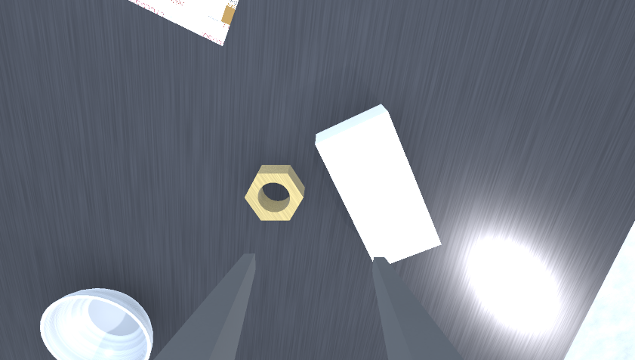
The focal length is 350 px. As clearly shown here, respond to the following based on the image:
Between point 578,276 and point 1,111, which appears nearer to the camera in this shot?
point 1,111

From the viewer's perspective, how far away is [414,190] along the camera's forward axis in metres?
0.248

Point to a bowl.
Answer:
[97,327]

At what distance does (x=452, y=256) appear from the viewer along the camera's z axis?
30.1cm

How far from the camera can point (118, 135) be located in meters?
0.268

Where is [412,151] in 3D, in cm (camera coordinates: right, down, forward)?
(7.3, -2.2, 26.8)

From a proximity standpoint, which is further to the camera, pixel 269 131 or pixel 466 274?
pixel 466 274

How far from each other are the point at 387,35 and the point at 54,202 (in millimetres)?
296

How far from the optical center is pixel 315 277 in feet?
1.025

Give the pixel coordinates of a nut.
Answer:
[269, 205]

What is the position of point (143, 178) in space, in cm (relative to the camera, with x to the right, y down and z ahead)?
(-14.0, -0.1, 28.1)

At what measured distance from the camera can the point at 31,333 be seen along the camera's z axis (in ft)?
1.127

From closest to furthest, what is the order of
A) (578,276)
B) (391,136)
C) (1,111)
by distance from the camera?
(391,136)
(1,111)
(578,276)

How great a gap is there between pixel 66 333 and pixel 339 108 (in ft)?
1.039

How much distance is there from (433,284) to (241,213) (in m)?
0.181

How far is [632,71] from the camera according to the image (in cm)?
24.4

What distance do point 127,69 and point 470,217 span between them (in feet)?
0.943

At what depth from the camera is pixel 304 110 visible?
259 mm

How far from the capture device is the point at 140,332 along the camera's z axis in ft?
1.087

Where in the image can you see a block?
[377, 185]
